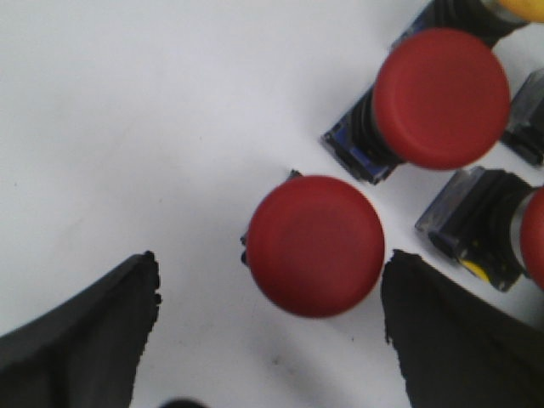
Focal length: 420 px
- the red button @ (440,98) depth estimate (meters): 0.116
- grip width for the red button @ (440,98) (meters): 0.038
